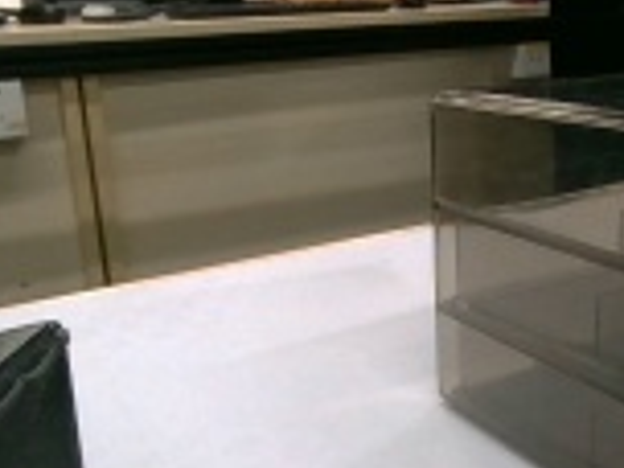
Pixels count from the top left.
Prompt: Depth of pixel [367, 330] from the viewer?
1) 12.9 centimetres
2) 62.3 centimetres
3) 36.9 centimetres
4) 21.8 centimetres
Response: 3

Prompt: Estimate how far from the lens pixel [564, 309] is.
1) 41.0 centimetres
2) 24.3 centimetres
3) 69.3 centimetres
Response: 2

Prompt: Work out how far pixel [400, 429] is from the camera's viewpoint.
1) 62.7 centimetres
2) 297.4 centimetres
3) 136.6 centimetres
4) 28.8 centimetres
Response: 4

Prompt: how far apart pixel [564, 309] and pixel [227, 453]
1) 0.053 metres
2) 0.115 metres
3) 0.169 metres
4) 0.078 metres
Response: 2

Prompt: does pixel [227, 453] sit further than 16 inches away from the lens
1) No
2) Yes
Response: 1

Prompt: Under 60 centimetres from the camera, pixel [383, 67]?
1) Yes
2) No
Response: 2

